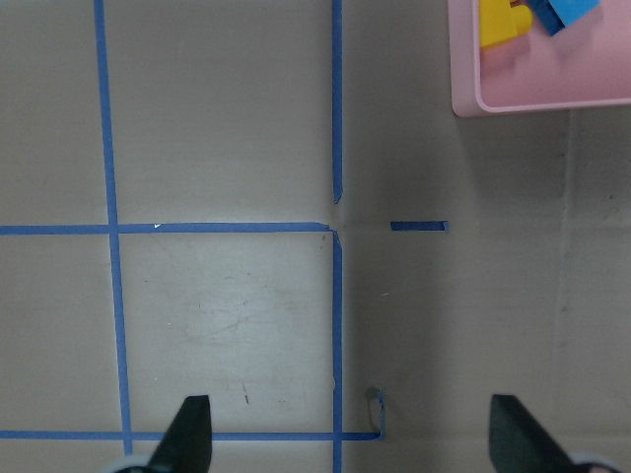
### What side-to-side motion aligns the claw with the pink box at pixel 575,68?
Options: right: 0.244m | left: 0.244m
right: 0.244m

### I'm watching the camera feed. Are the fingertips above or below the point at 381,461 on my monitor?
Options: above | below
above

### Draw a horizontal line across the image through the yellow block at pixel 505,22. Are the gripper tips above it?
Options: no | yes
no

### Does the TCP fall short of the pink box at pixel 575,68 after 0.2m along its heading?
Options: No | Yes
Yes

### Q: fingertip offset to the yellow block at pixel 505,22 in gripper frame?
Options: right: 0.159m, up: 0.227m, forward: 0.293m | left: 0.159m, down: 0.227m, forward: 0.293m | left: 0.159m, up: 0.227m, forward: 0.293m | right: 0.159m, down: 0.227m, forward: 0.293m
right: 0.159m, up: 0.227m, forward: 0.293m

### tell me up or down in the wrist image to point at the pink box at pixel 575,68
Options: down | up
up

